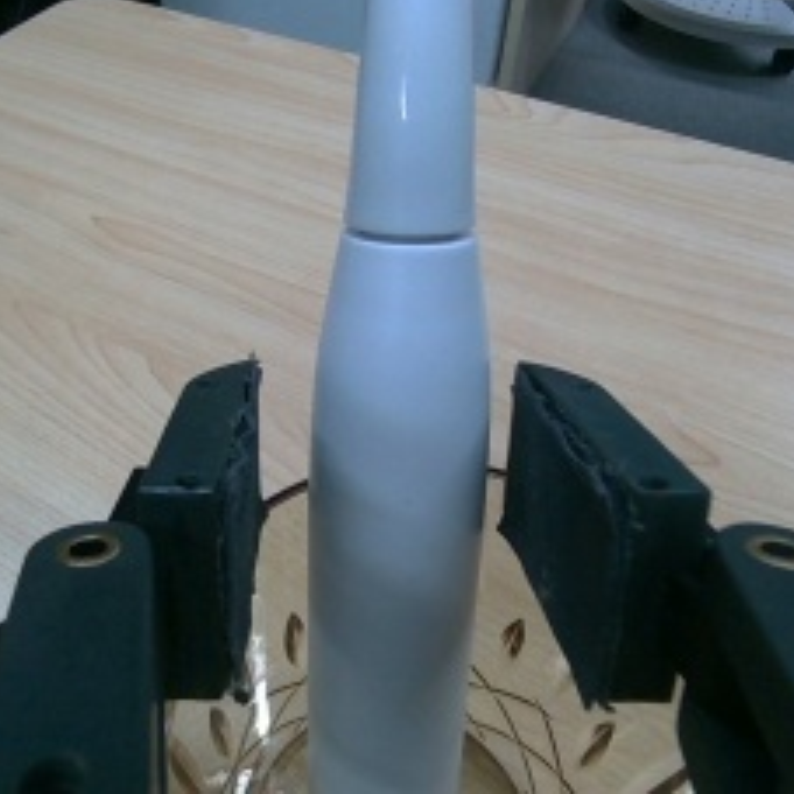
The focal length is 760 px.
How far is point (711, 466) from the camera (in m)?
0.237
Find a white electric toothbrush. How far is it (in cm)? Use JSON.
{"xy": [400, 358], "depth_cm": 8.8}
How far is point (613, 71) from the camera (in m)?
1.613
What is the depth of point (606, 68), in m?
1.620
